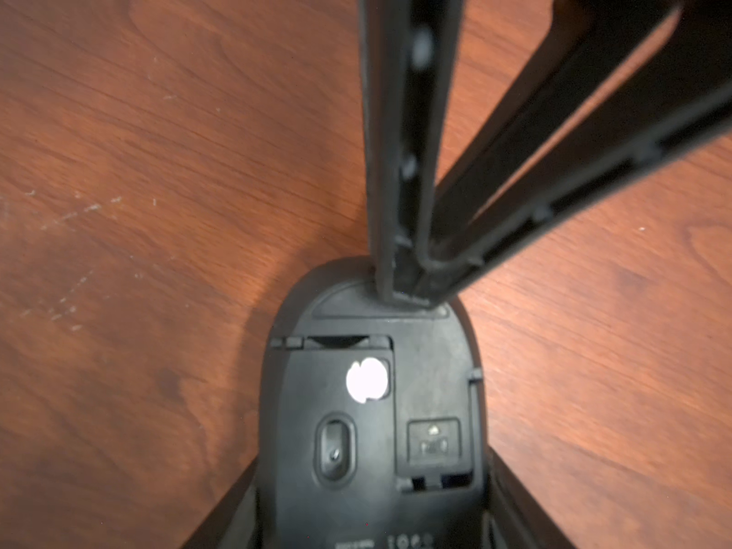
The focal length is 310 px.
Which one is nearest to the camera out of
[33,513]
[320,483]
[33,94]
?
[320,483]

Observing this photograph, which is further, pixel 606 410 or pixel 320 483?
pixel 606 410

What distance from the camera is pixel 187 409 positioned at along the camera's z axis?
9.8 centimetres

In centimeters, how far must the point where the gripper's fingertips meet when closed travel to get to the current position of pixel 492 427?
4.1

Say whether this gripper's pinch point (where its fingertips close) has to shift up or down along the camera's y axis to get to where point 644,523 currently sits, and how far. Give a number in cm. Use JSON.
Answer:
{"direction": "down", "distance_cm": 3.0}

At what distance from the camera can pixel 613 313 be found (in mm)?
115

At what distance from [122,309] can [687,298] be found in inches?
8.27

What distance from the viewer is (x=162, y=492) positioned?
94 mm

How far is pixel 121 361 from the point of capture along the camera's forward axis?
9.9 centimetres

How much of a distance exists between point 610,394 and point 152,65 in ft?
0.668

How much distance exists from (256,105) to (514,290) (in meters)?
0.116

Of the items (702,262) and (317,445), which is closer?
(317,445)

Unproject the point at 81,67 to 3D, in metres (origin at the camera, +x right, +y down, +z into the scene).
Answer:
(-0.101, -0.069, 0.115)

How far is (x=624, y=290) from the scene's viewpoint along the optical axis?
0.117m

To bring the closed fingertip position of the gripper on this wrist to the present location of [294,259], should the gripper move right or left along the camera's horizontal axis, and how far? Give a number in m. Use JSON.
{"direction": "left", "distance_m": 0.029}

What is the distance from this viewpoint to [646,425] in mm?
109

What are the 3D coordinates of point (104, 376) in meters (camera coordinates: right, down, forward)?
(-0.081, 0.030, 0.098)

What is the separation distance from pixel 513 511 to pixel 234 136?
131mm

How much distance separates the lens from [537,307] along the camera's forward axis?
11.3 cm

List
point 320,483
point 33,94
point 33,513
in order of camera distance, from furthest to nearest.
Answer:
point 33,94 → point 33,513 → point 320,483

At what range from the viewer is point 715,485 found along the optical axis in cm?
10.8

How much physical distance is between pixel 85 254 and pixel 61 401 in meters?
0.043

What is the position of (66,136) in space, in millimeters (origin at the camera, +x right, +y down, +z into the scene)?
(-102, -44, 110)

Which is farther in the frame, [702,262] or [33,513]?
[702,262]

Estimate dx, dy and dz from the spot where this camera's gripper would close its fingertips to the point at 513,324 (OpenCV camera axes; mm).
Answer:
(50, -35, 17)

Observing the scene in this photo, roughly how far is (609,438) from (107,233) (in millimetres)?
187

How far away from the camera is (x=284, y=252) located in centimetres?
10.8
